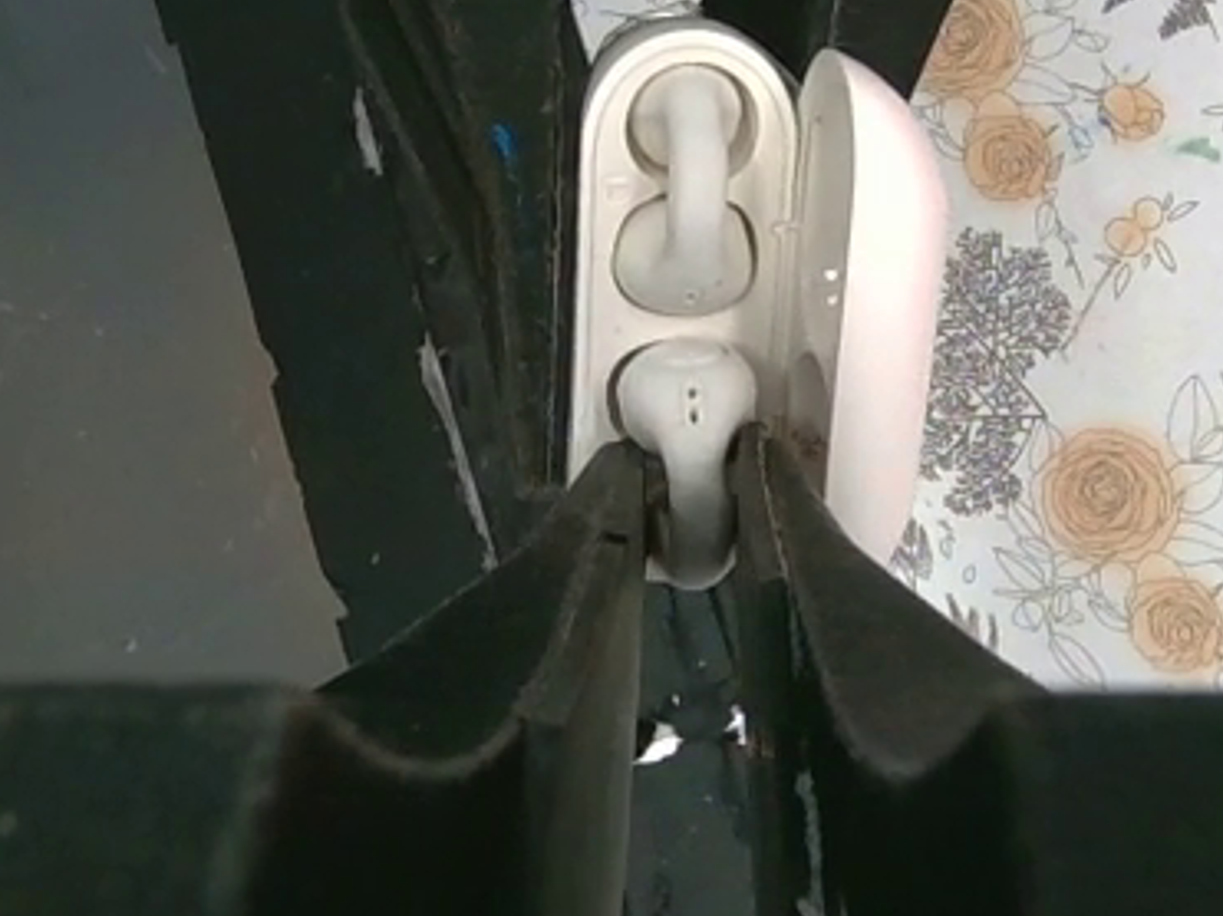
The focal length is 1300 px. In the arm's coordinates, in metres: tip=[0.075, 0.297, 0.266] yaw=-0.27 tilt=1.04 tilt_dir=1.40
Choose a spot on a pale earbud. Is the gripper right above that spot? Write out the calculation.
Pale earbud: at (684, 416)
Going straight down, the gripper lands at: (691, 464)
Offset right in the picture ~ 0.001 m
Offset up in the picture ~ 0.004 m
Picture right, in the arm's axes = (cos(yaw), sin(yaw)) = (cos(-0.27), sin(-0.27)) = (0.964, -0.267)
Picture up, in the arm's axes = (-sin(yaw), cos(yaw)) = (0.267, 0.964)
Move = offset right * picture right + offset up * picture up = 0.001 * (0.964, -0.267) + 0.004 * (0.267, 0.964) = (0.002, 0.004) m
Target = tip + move = (0.075, 0.297) + (0.002, 0.004) = (0.077, 0.301) m
Length of the move = sqrt(0.002**2 + 0.004**2) = 0.004 m
Lined up (within 0.02 m)? 0.004 < 0.02, so yes
